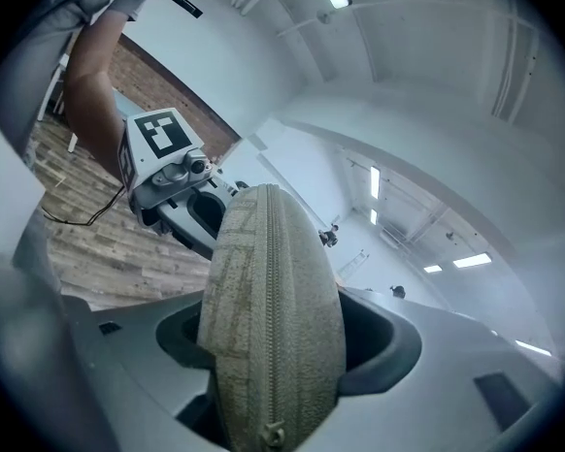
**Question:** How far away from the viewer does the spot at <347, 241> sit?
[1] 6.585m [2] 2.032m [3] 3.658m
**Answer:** 1

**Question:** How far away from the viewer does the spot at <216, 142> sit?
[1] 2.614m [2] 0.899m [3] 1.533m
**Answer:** 1

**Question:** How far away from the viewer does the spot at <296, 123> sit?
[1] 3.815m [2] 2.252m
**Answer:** 2

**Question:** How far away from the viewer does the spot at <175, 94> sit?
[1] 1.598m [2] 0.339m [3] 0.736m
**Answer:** 1

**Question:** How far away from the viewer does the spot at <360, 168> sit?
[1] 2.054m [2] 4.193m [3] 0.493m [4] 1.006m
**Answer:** 2

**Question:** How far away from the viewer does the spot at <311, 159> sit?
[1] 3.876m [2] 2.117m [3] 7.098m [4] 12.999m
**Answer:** 1

